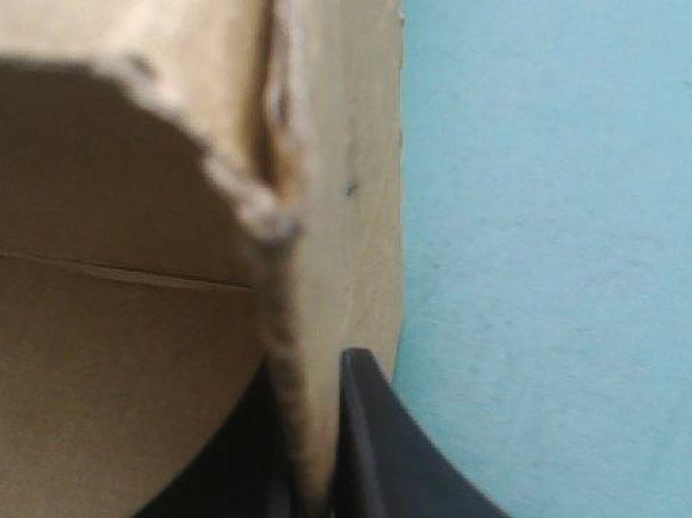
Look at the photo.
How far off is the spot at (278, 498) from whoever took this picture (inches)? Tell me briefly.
The camera sees the spot at (278, 498) at a depth of 3.0 in.
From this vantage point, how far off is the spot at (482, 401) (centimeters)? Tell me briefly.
From the viewpoint of this photo, the spot at (482, 401) is 23.3 cm away.
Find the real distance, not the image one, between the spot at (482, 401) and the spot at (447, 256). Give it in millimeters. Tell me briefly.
A string stretched from the spot at (482, 401) to the spot at (447, 256) would measure 51 mm.
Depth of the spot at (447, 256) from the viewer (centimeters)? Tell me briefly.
The depth of the spot at (447, 256) is 25.1 cm.
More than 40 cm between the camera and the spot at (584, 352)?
No.
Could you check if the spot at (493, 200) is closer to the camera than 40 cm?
Yes.
